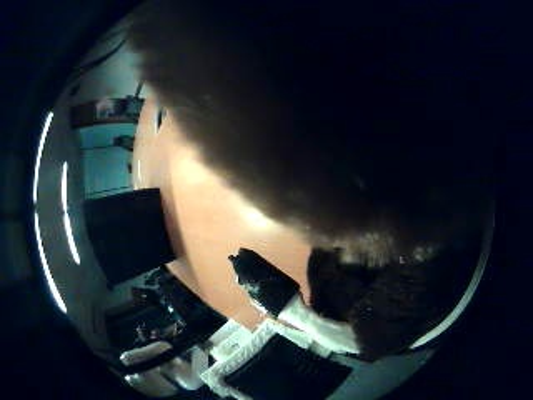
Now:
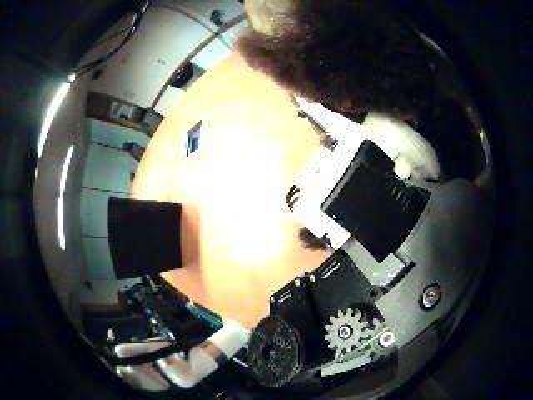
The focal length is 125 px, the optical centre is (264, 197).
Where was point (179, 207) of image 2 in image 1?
[158, 192]
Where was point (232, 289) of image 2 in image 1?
[223, 288]
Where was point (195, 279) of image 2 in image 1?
[189, 271]
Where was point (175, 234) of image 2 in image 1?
[160, 222]
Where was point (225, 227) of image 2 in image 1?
[199, 212]
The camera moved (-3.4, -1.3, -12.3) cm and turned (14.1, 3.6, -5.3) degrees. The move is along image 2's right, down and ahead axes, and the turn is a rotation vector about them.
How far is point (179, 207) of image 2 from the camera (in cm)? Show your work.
Same point in image 1: (158, 192)
Lens distortion: too large to triangulate
Estimated depth ≈ 43.4 cm
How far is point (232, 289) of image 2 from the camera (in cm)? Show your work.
Same point in image 1: (223, 288)
Lens distortion: too large to triangulate
Estimated depth ≈ 28.8 cm
